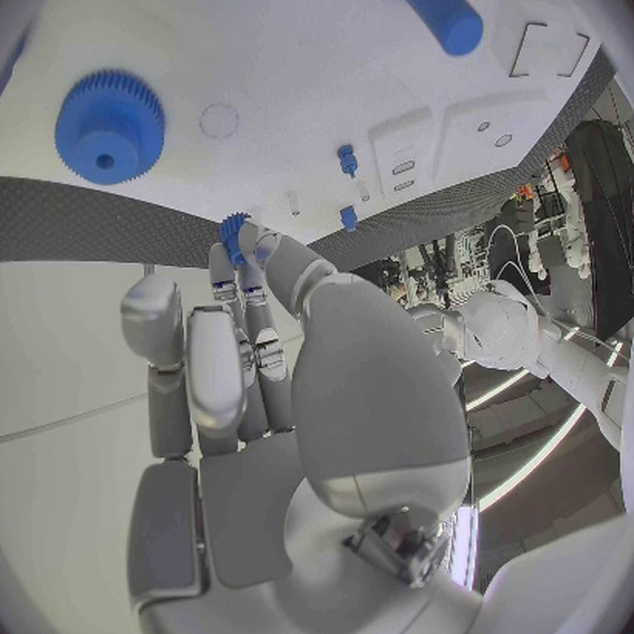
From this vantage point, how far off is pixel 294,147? From the viewpoint of this photo, pixel 294,147 is 14cm away.
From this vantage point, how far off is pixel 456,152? From the viewpoint of this photo, pixel 456,152 is 17cm away.
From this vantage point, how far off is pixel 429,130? From the viewpoint of this photo, pixel 429,130 is 14cm away.
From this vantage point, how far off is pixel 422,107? From the viewpoint of this photo, pixel 422,107 is 12cm away.
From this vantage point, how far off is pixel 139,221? From the viewpoint of this photo, pixel 139,221 is 15cm away.
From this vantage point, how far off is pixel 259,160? From the viewpoint of this photo, pixel 259,160 is 14cm away.
